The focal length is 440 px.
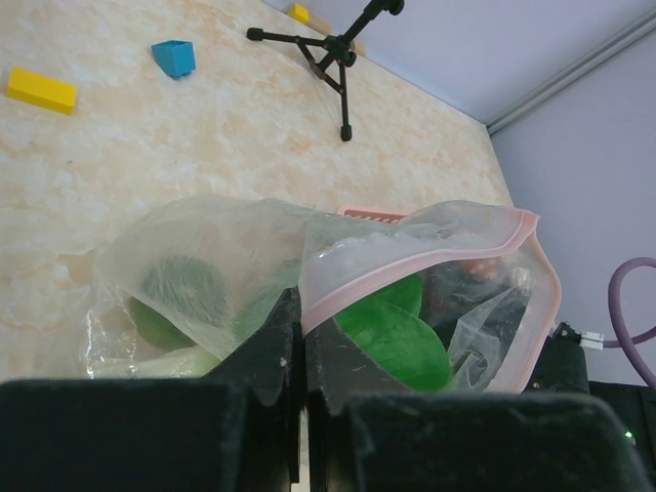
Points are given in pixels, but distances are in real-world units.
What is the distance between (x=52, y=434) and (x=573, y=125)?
41.14 inches

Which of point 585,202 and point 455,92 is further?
point 455,92

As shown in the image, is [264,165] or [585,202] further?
[585,202]

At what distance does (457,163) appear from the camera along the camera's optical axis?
2.732ft

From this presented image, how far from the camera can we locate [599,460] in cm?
3.2

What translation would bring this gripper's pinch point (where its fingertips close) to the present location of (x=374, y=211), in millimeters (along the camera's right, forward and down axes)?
(71, 455, -66)

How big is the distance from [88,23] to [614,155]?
0.872 meters

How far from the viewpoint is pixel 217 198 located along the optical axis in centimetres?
43.2

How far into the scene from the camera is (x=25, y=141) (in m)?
0.348

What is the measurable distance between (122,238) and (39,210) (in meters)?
0.065

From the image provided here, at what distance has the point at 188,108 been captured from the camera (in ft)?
1.557

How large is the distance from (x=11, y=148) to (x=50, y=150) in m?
0.028

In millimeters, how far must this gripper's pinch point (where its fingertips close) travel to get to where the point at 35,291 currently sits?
262

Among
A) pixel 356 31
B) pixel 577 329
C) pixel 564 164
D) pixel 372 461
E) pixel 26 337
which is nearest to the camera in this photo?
pixel 372 461

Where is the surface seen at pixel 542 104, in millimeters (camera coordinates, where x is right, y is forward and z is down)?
(454, 962, -301)

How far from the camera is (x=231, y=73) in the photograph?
542 mm

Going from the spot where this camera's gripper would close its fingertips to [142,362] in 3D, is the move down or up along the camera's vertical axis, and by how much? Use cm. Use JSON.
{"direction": "down", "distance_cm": 7.1}

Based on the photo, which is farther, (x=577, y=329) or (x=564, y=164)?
(x=564, y=164)

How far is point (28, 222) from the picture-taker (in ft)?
1.067

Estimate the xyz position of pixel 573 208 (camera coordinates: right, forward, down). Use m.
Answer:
(0.474, 0.881, -0.072)

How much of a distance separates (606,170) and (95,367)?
898 millimetres

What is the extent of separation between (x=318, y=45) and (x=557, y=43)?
518 mm

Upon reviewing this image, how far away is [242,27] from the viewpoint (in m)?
0.595

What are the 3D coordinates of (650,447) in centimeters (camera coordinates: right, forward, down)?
(21.3, 30.4, 13.4)

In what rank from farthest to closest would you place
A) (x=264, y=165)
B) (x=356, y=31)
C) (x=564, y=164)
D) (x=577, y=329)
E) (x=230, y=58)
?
1. (x=564, y=164)
2. (x=577, y=329)
3. (x=356, y=31)
4. (x=230, y=58)
5. (x=264, y=165)

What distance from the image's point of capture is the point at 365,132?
0.678 metres

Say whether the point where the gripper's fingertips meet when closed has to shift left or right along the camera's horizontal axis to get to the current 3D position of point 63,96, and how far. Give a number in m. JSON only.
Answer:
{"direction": "left", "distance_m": 0.224}
